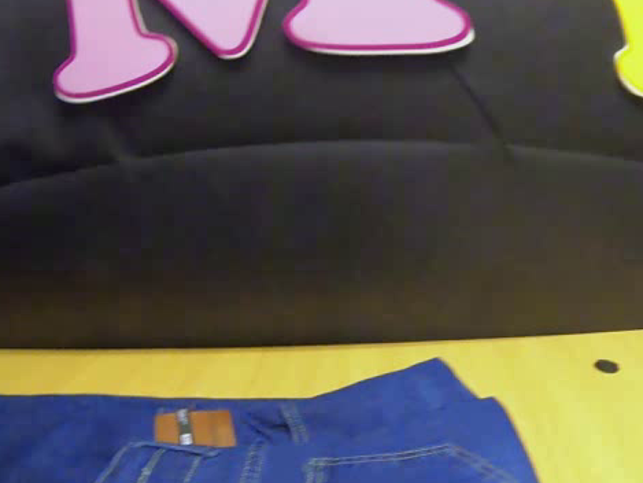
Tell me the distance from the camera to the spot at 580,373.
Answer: 36.1 centimetres
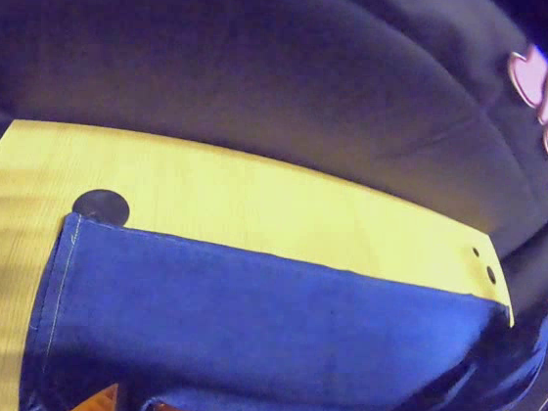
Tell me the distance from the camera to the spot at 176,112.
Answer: 26.9 centimetres
